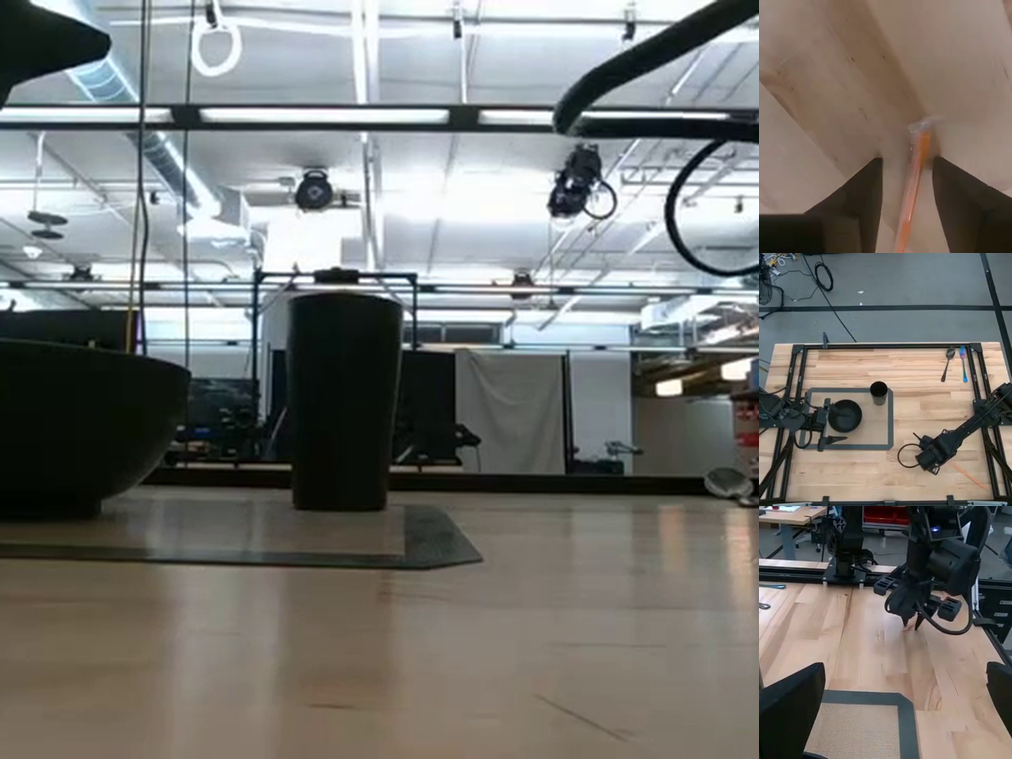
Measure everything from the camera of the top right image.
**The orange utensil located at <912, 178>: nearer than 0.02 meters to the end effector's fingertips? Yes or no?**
Yes

